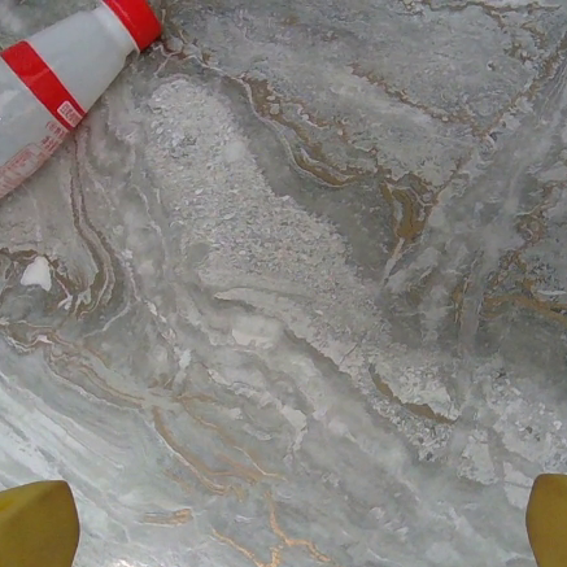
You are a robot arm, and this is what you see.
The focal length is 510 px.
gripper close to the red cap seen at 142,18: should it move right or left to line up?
left

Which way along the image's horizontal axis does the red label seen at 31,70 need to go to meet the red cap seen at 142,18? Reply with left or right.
right

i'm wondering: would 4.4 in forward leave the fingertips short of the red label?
yep

